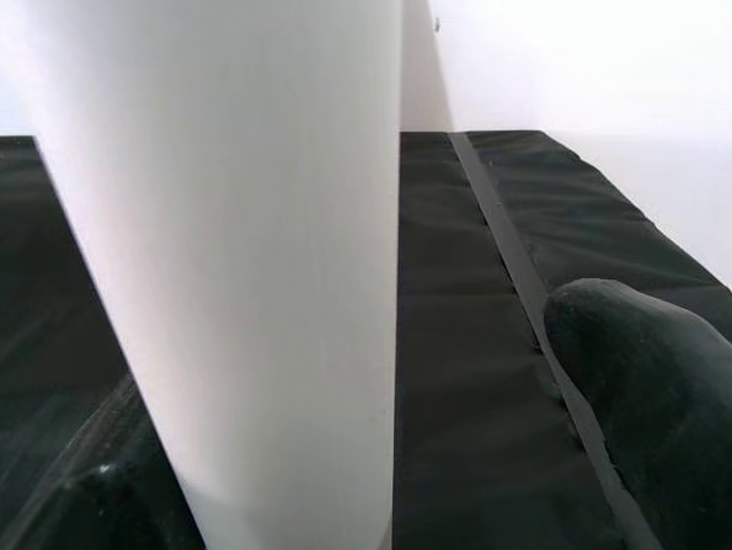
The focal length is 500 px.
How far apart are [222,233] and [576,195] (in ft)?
1.084

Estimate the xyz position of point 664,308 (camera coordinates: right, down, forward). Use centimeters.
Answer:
(4.7, 0.5, 7.8)

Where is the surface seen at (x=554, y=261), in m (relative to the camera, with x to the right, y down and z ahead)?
(0.095, -0.007, 0.251)

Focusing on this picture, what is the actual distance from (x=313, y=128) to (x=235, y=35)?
0.011m

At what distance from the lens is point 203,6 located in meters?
0.043

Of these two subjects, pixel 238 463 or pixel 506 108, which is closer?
pixel 238 463

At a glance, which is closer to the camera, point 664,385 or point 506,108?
point 664,385

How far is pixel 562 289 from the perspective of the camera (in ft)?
0.339

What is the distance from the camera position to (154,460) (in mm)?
60

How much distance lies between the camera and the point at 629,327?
0.246 ft

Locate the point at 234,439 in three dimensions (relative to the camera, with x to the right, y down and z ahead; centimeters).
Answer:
(-1.6, 2.0, 5.9)

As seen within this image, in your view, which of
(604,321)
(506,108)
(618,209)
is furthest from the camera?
(506,108)

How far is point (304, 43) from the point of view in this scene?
4.4 centimetres

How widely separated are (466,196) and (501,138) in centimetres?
17.0

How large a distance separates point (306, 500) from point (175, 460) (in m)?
0.018

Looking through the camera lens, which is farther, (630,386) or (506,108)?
(506,108)

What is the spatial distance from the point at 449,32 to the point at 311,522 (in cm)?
49.7

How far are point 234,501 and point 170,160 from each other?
0.042 metres

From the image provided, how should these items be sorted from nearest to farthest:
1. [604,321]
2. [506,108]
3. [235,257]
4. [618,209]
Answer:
[235,257]
[604,321]
[618,209]
[506,108]

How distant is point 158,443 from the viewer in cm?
6.1

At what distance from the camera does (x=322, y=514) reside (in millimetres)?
63

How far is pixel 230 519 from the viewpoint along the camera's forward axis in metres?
0.063

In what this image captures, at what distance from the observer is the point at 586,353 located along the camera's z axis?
8.2cm
